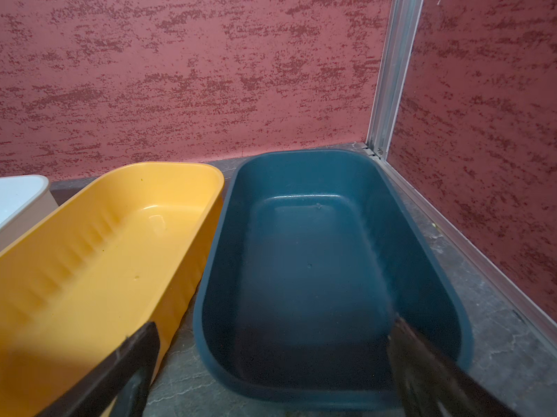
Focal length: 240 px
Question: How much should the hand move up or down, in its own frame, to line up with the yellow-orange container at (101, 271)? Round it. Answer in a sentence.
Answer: The up/down offset of the yellow-orange container at (101, 271) from the tool axis, in the tool frame, is 4 inches down.

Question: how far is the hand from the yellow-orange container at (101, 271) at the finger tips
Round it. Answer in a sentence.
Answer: The gap between the jaw tips and the yellow-orange container at (101, 271) is about 10 inches.

